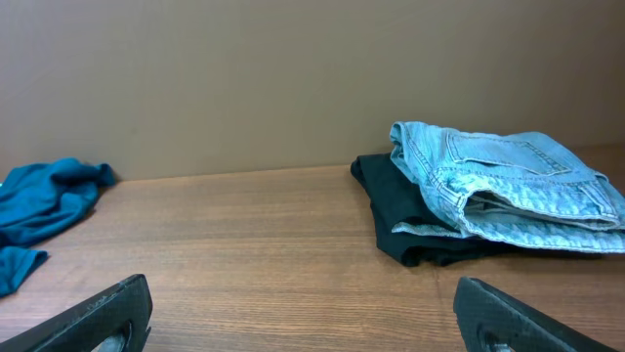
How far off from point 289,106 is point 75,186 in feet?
1.57

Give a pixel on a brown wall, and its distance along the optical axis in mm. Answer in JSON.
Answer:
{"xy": [292, 67], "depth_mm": 553}

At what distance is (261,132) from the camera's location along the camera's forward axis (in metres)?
0.62

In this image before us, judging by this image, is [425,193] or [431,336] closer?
[431,336]

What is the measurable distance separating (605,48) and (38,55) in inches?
38.52

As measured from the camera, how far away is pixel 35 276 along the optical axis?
1.456ft

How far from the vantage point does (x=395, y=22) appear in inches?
19.60

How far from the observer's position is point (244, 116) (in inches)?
24.10

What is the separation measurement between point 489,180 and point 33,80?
82.4 centimetres

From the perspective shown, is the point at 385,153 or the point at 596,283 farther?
the point at 385,153

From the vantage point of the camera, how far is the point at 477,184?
33.8 centimetres

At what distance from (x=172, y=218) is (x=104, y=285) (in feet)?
0.50

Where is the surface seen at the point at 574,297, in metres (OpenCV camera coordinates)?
(0.248, 0.114, 0.293)

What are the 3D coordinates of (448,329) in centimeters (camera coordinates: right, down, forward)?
(12.6, 13.9, 28.4)

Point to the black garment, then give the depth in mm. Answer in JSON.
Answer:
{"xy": [410, 220], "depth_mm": 371}

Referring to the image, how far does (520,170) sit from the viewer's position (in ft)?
1.30

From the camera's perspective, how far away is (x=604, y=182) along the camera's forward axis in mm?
354

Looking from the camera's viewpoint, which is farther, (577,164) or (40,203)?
(40,203)

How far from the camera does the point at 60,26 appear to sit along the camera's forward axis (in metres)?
0.56
